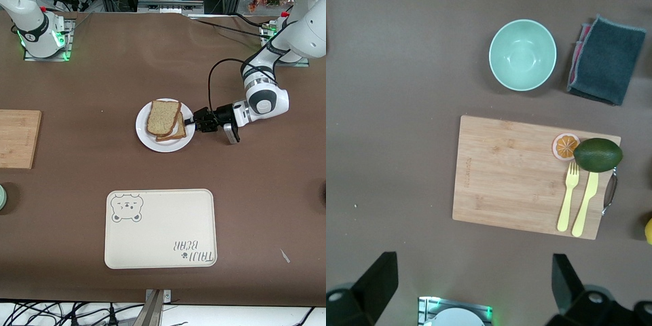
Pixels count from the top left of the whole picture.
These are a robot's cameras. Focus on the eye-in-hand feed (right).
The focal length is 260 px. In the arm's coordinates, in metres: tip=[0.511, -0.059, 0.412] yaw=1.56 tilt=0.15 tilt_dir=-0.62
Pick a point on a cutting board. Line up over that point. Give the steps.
Cutting board: at (507, 173)
Going straight down, the gripper lands at: (503, 148)
Gap right in the picture ~ 0.007 m
Gap up in the picture ~ -0.056 m
Picture right, in the arm's axes = (cos(yaw), sin(yaw)) = (cos(1.56), sin(1.56)) = (0.011, 1.000)
Picture up, in the arm's axes = (-sin(yaw), cos(yaw)) = (-1.000, 0.011)
Move = gap right * picture right + gap up * picture up = 0.007 * (0.011, 1.000) + (-0.056) * (-1.000, 0.011) = (0.056, 0.006) m
Goal = tip + move = (0.511, -0.059) + (0.056, 0.006) = (0.567, -0.053) m
Length of the move = sqrt(0.056**2 + 0.006**2) = 0.056 m
Lined up to begin with (within 0.02 m)? 0.056 >= 0.02, so no
